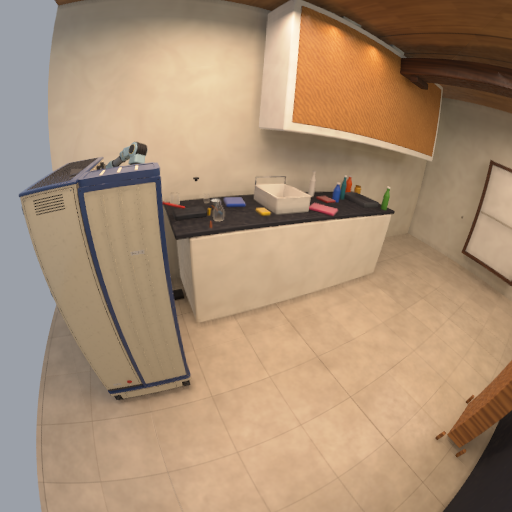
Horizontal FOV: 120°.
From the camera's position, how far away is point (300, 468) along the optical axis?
41.88 inches

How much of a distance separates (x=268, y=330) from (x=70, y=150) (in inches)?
93.83

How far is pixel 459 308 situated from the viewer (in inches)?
94.75

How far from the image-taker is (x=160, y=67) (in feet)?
5.071

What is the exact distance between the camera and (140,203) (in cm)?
84.1

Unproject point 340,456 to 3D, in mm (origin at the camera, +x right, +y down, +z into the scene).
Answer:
(534, 1266, 1117)

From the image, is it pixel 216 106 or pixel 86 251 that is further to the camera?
pixel 216 106

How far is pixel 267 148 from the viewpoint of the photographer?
2381mm

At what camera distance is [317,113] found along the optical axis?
1792 mm

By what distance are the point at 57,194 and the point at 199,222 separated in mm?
1184

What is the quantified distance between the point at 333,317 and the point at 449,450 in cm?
167.8

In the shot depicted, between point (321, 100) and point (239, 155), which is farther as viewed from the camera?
point (239, 155)

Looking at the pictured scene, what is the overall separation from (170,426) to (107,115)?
2.413 m

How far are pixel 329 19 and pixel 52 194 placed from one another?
237.3 centimetres

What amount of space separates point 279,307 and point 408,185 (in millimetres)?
3449

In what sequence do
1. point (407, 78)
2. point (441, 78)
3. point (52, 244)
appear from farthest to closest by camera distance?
point (407, 78) > point (441, 78) > point (52, 244)

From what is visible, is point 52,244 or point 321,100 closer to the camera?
point 52,244

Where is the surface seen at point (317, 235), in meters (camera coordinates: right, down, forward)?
(0.568, -0.189, 2.209)

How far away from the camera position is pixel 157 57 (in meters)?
1.483

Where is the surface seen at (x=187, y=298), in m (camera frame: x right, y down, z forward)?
(-0.692, 0.429, 2.385)

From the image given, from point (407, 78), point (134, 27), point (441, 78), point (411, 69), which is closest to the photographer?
point (134, 27)

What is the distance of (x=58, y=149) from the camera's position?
58.36 inches

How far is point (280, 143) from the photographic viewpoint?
241.1 cm
